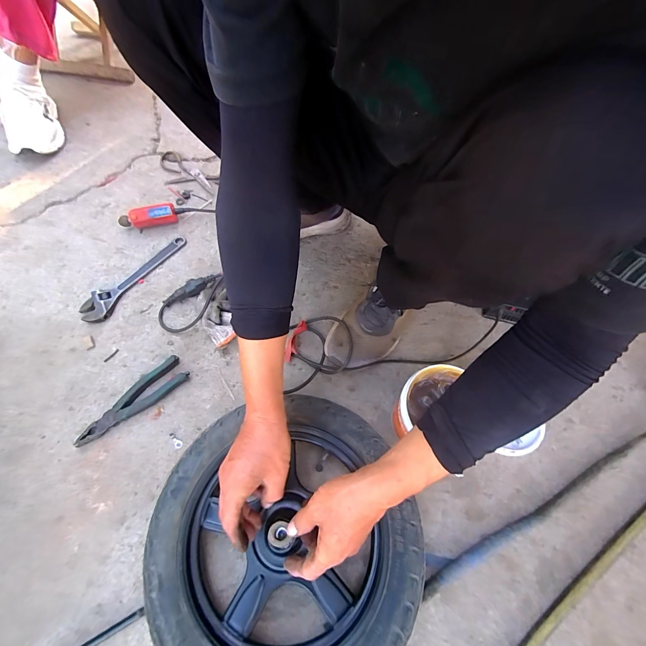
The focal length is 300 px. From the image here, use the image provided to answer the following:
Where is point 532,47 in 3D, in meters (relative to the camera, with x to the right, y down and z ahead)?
(0.115, -0.151, 0.166)

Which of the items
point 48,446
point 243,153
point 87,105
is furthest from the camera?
point 87,105

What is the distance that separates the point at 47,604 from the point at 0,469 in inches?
8.04

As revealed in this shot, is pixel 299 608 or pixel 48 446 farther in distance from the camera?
pixel 48 446

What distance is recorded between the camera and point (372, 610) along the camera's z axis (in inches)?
14.08

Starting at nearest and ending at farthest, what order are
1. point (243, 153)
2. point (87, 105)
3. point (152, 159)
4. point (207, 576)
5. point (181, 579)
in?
point (243, 153)
point (181, 579)
point (207, 576)
point (152, 159)
point (87, 105)

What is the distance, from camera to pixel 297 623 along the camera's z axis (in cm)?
40.1

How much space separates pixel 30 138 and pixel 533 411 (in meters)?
1.109

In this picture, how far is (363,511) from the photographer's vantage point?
303 mm

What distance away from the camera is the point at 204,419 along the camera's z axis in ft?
1.658

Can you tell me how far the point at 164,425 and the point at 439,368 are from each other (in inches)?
17.33

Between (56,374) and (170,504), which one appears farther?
(56,374)

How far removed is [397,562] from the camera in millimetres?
372

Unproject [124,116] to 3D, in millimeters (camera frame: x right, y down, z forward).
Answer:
(-546, -569, 836)

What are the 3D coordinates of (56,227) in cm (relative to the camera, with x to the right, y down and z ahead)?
(-58.3, -20.9, 66.5)

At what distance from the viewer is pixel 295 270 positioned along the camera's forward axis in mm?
364

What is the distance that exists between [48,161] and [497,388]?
1062 mm

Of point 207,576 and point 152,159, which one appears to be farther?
point 152,159

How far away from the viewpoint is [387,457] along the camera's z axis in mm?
319

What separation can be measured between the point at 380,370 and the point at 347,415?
124mm

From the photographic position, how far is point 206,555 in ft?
1.395

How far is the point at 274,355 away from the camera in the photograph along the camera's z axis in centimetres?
34.8

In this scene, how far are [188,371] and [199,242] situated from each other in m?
0.299
